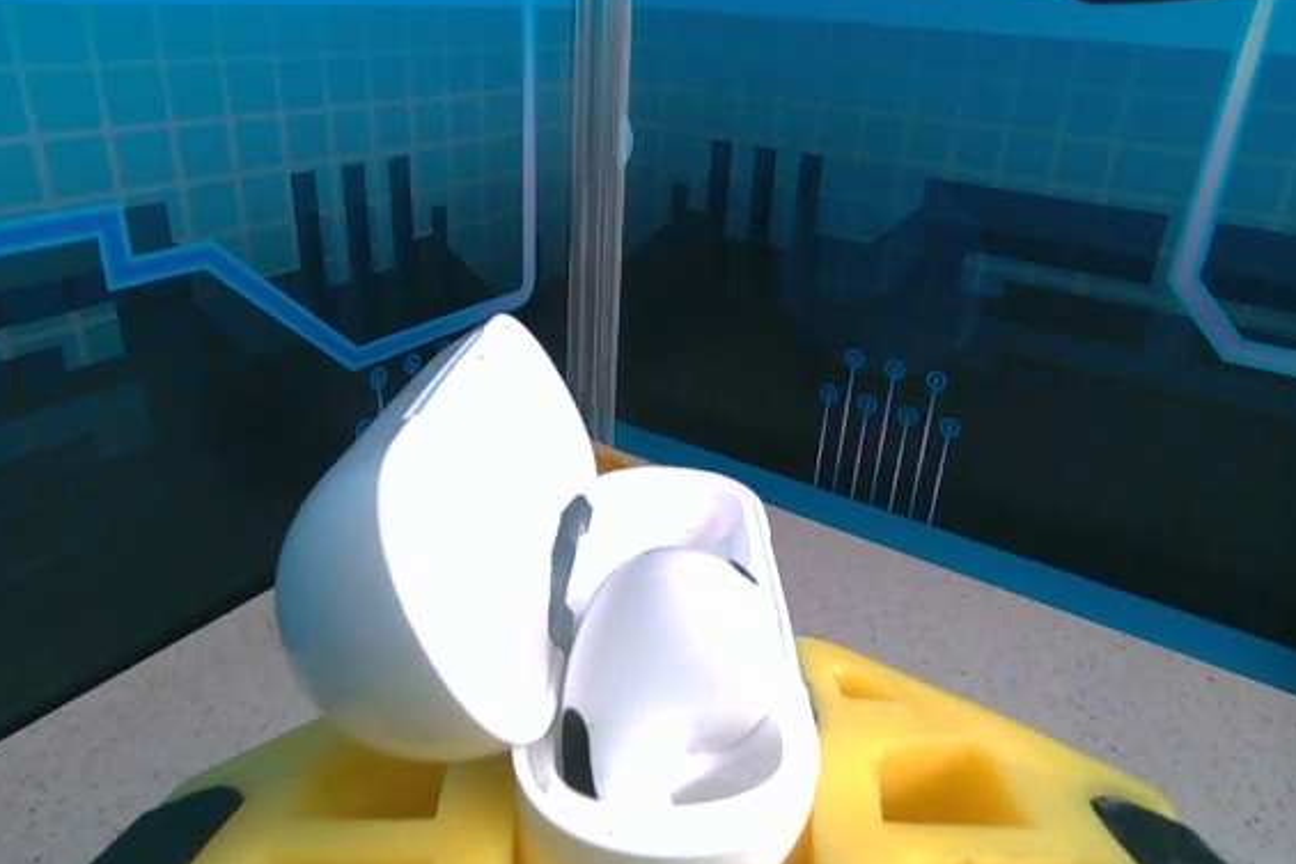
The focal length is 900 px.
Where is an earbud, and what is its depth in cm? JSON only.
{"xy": [673, 658], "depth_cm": 5.7}
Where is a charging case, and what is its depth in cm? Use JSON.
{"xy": [416, 599], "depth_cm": 4.9}
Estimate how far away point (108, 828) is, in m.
0.47
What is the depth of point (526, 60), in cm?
76.1
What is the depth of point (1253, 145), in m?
0.58
